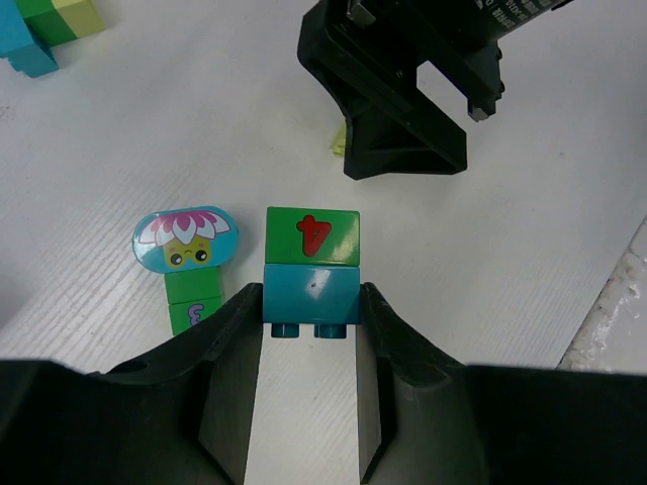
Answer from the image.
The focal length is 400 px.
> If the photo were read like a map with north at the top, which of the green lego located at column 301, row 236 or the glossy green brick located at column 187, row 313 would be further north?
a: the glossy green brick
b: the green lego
b
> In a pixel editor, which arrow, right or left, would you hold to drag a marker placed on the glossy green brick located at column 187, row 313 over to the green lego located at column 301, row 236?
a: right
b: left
a
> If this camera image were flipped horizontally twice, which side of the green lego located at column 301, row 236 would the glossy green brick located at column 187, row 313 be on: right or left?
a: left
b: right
a
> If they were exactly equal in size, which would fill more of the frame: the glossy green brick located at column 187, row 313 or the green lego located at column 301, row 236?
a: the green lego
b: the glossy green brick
a
